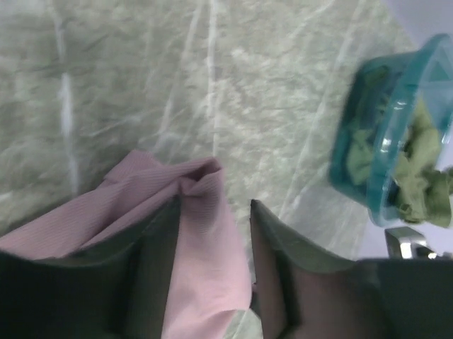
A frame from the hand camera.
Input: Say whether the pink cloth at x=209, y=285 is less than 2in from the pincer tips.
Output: No
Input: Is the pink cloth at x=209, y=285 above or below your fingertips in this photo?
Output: Below
